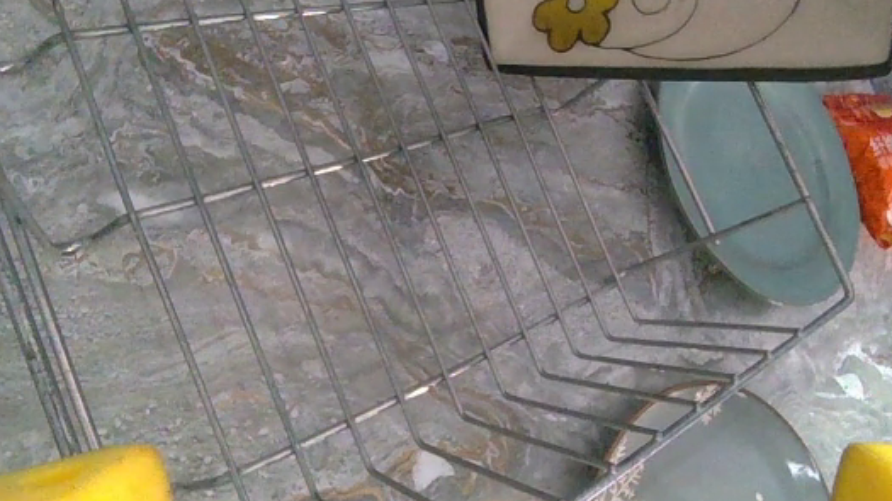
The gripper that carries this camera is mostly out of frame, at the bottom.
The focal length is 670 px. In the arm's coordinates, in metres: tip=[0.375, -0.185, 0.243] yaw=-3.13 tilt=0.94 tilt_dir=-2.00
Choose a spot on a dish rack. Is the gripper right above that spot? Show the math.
Dish rack: at (386, 308)
Going straight down, the gripper lands at: (237, 485)
Error right in the image ≈ 0.066 m
Error up in the image ≈ 0.085 m
Image right, in the arm's axes = (cos(yaw), sin(yaw)) = (cos(-3.13), sin(-3.13)) = (-1.000, -0.012)
Image up, in the arm's axes = (-sin(yaw), cos(yaw)) = (0.012, -1.000)
Move = error right × image right + error up × image up = 0.066 × (-1.000, -0.012) + 0.085 × (0.012, -1.000) = (-0.065, -0.086) m
Goal = tip + move = (0.375, -0.185) + (-0.065, -0.086) = (0.310, -0.271) m
Distance to move = √((-0.065)² + (-0.086)²) = 0.108 m
Lined up (within 0.02 m)? 0.108 ≥ 0.02, so no
